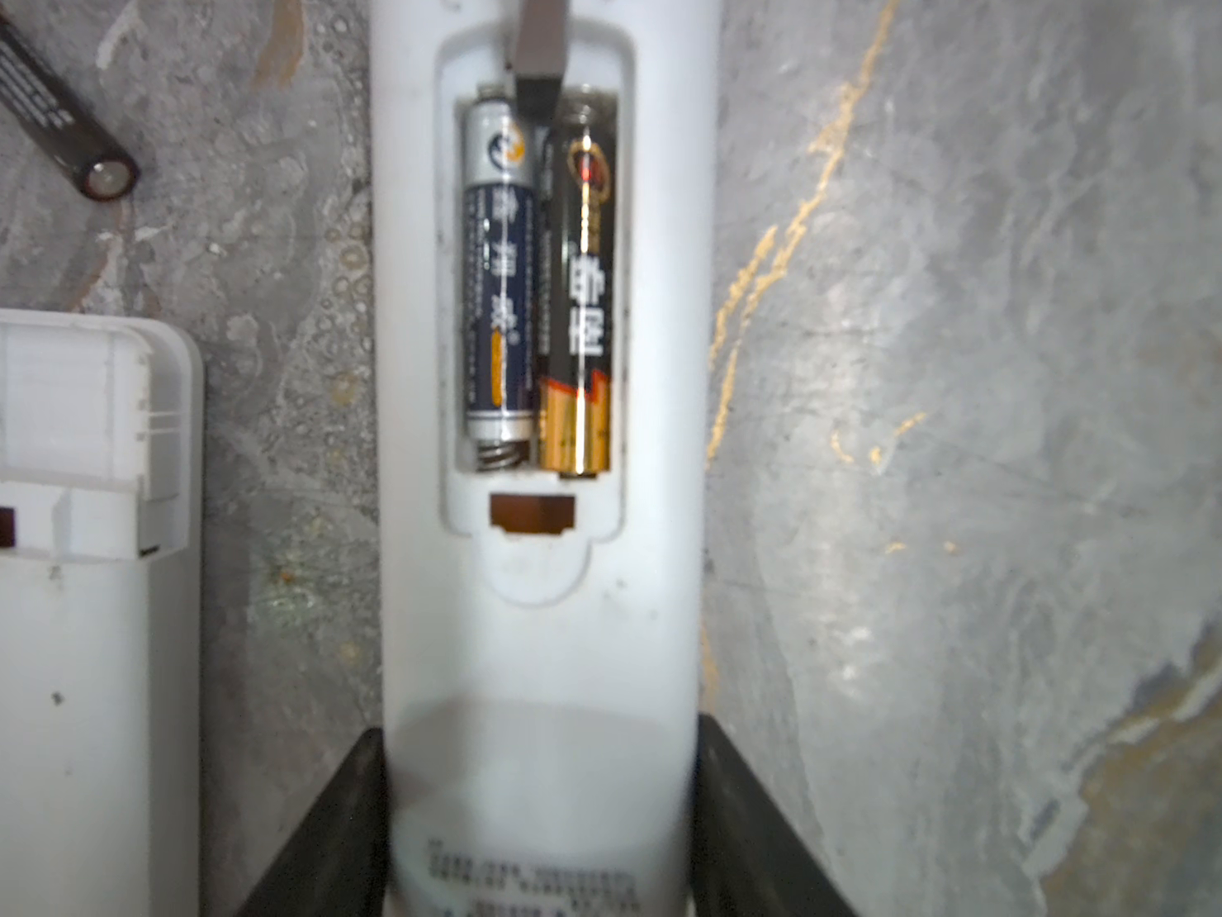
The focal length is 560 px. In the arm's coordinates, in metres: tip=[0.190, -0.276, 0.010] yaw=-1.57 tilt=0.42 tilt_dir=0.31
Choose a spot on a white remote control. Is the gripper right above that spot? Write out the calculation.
White remote control: at (544, 612)
Going straight down, the gripper lands at: (529, 759)
Gap right in the picture ≈ 0.004 m
Gap up in the picture ≈ 0.029 m
Picture right, in the arm's axes = (cos(yaw), sin(yaw)) = (cos(-1.57), sin(-1.57)) = (0.001, -1.000)
Picture up, in the arm's axes = (-sin(yaw), cos(yaw)) = (1.000, 0.001)
Move = gap right * picture right + gap up * picture up = 0.004 * (0.001, -1.000) + 0.029 * (1.000, 0.001) = (0.029, -0.004) m
Target = tip + move = (0.190, -0.276) + (0.029, -0.004) = (0.219, -0.280) m
Length of the move = sqrt(0.029^2 + (-0.004)^2) = 0.029 m
Lined up (within 0.02 m)? 0.029 >= 0.02, so no
